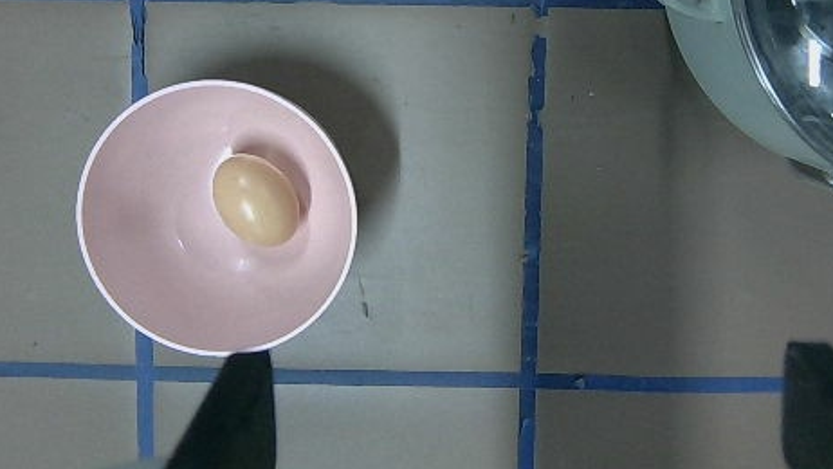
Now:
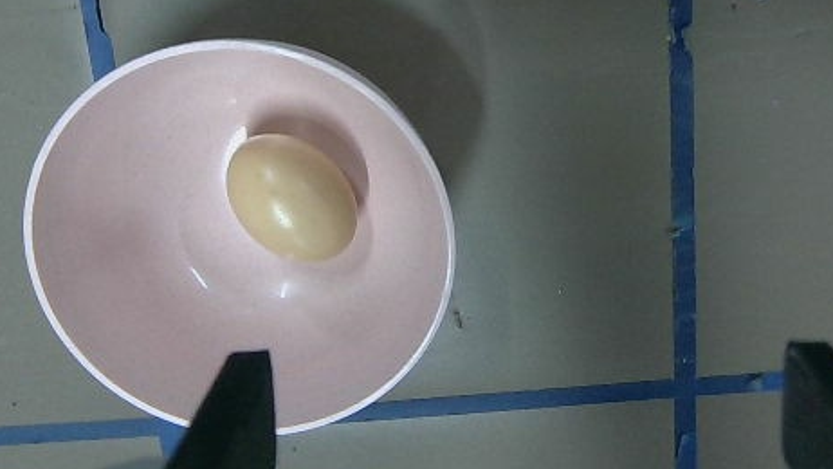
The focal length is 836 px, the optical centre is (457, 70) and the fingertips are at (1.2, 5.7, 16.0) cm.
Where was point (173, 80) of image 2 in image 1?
[187, 107]
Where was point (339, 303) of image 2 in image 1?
[275, 278]
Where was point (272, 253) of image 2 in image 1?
[236, 237]
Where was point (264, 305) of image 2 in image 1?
[225, 273]
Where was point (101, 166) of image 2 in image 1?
[130, 165]
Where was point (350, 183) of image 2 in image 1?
[298, 196]
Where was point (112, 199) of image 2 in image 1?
[135, 188]
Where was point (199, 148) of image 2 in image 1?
[197, 158]
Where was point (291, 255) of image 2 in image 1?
[249, 240]
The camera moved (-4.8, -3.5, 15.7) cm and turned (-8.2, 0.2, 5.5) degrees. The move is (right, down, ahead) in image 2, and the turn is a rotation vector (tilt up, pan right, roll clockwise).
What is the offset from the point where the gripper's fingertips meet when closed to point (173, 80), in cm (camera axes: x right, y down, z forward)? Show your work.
Same point in image 1: (187, 107)
Lens distortion: small
With the camera's turn undone = (187, 107) rotated by (8.2, -0.2, -5.5) degrees = (182, 13)
Parallax in y = 13 - 80 = -67 px
Pixels from centre = 13 - 70 = -57 px
Depth = (focal length · move down - pixels from centre · move ahead) / parallax = (836 · (-3.5) - (-57) · 15.7) / (-67) = (-2926 - (-894.9)) / (-67) = -2031.1 / (-67) = 30.3 cm
Right of the camera = (x - centre x) · depth / focal length = (173 - 457) · 30.3 / 836 = -10.3 cm
Down from the camera = (y - centre y) · depth / focal length = (80 - 70) · 30.3 / 836 = 0.4 cm
Offset = (right, down, depth) - fingertips = (-10.3, 0.4, 30.3) - (1.2, 5.7, 16.0) = (-11.5, -5.3, 14.3) cm
Between the fingers? no
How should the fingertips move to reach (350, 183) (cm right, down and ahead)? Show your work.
Same point in image 1: (298, 196)
Lens distortion: small
With the camera's turn undone = (298, 196) rotated by (8.2, -0.2, -5.5) degrees = (304, 90)
Parallax in y = 90 - 183 = -93 px
Pixels from centre = 90 - 70 = 20 px
Depth = (focal length · move down - pixels from centre · move ahead) / parallax = (836 · (-3.5) - 20 · 15.7) / (-93) = (-2926 - 314) / (-93) = -3240 / (-93) = 34.8 cm
Right of the camera = (x - centre x) · depth / focal length = (350 - 457) · 34.8 / 836 = -4.5 cm
Down from the camera = (y - centre y) · depth / focal length = (183 - 70) · 34.8 / 836 = 4.7 cm
Offset = (right, down, depth) - fingertips = (-4.5, 4.7, 34.8) - (1.2, 5.7, 16.0) = (-5.7, -1.0, 18.8) cm
Between the fingers? no
